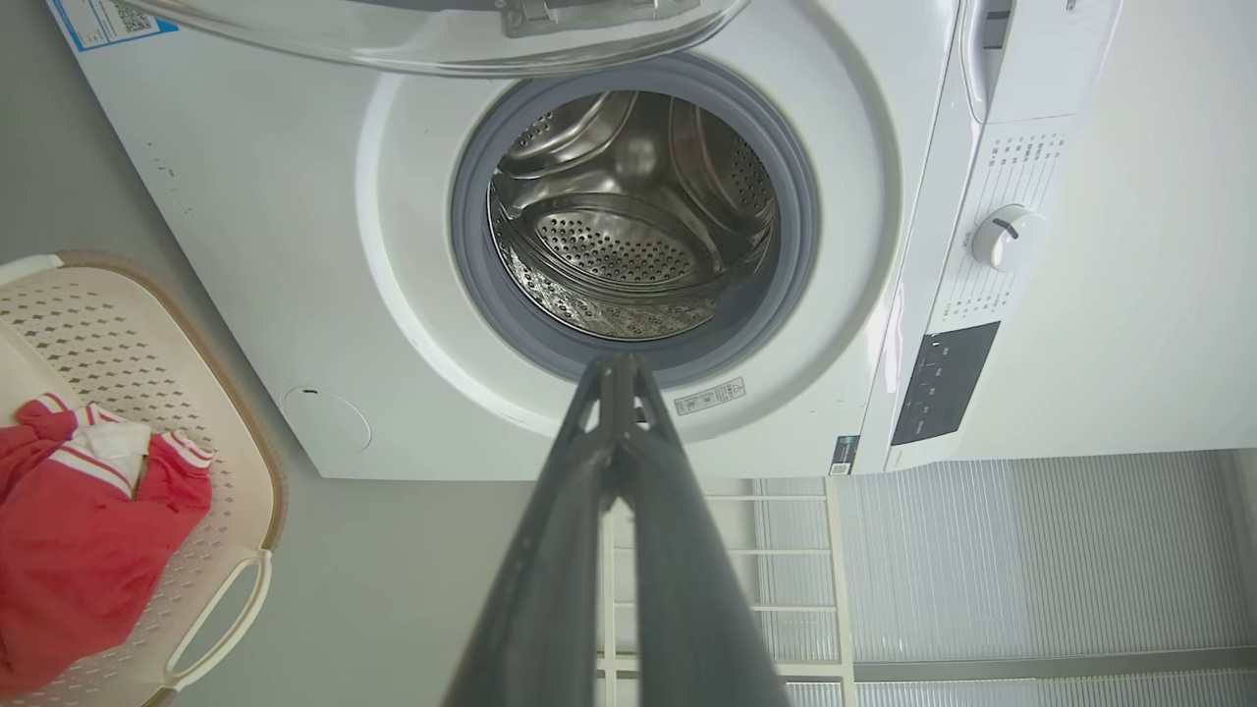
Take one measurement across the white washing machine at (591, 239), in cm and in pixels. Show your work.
Real size ≈ 83.3 cm
Opposite edges: (178, 239), (1043, 239)
Size in the image = 1043 − 178 = 865 px
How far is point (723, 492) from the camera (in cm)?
190.8
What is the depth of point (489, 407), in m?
0.567
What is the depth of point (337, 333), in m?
0.521
